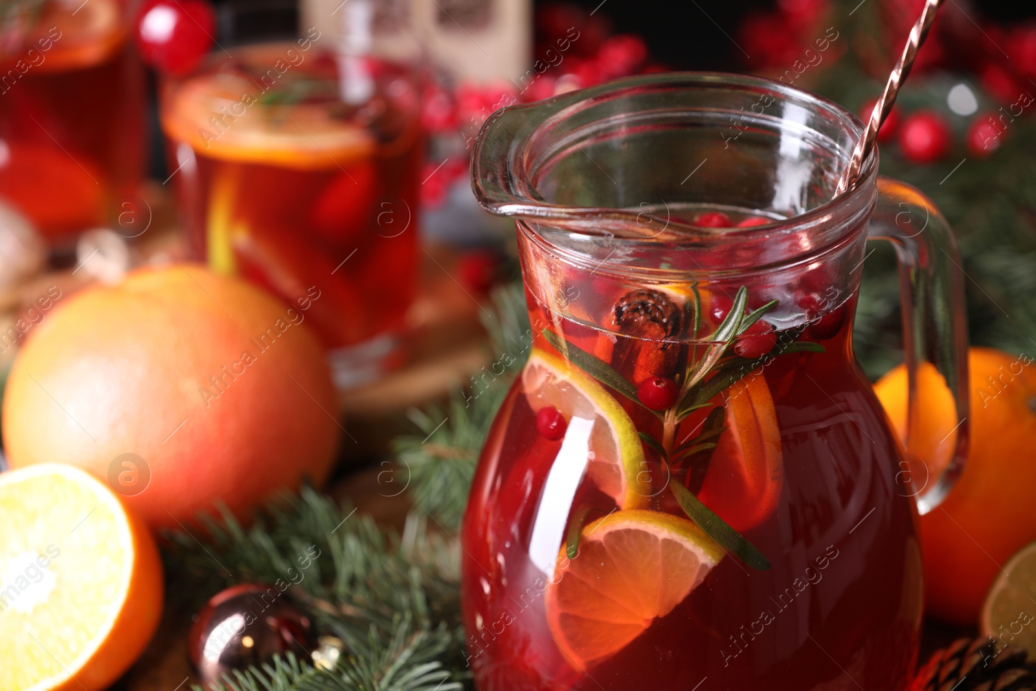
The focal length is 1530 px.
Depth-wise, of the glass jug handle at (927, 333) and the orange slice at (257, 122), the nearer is the glass jug handle.
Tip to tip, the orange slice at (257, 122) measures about 79 mm.
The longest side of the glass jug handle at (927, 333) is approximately 82 mm.
